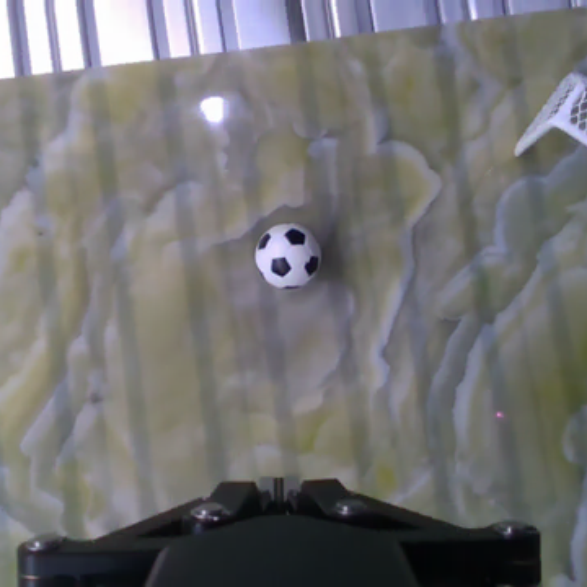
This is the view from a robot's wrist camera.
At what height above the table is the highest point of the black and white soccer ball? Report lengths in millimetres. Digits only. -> 35
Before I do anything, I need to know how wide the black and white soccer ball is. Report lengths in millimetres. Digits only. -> 33
